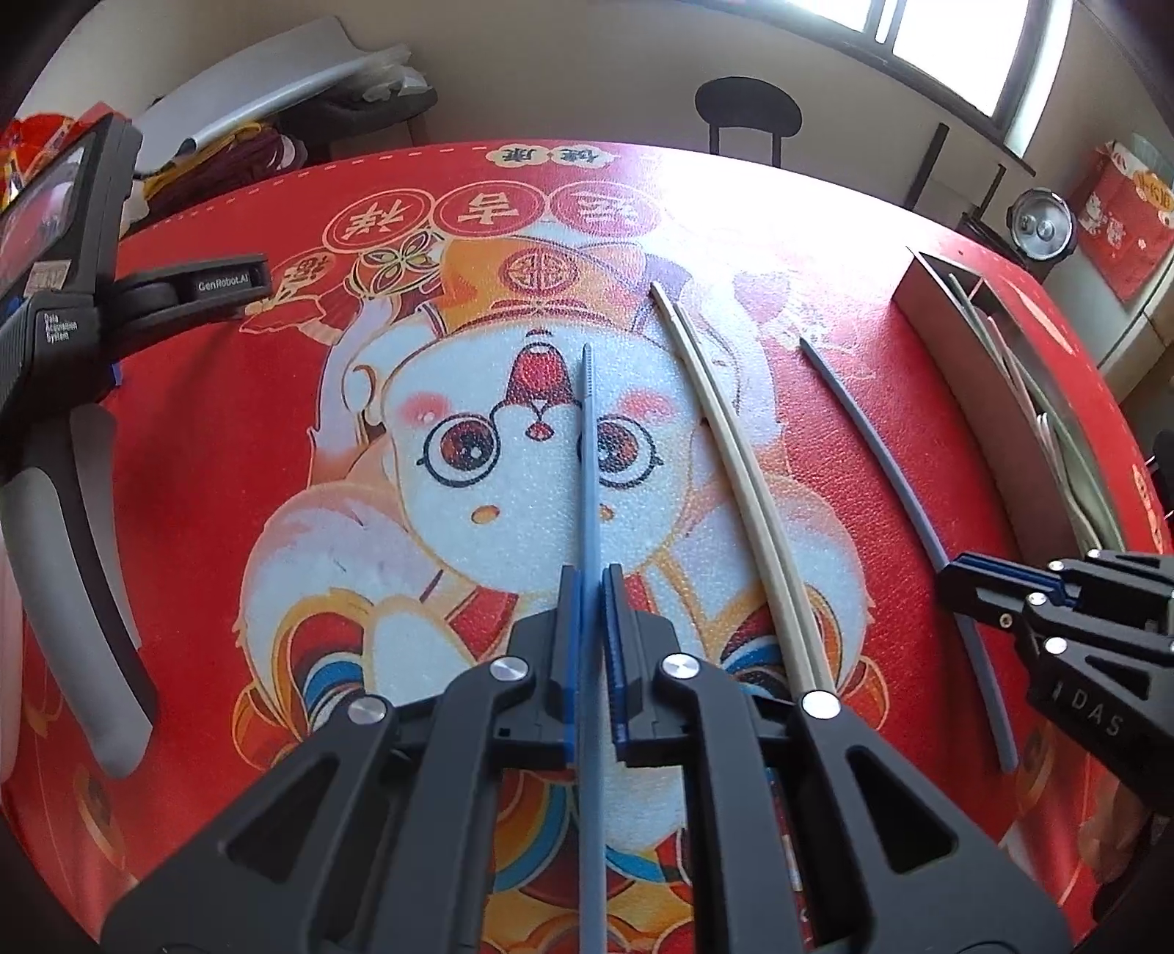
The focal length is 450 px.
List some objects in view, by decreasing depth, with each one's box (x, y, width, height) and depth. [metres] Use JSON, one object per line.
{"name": "black chair", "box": [695, 76, 107, 92], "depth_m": 0.594}
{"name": "red cloth", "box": [4, 142, 1166, 812], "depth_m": 0.147}
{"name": "wooden chopstick", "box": [651, 282, 184, 417], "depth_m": 0.118}

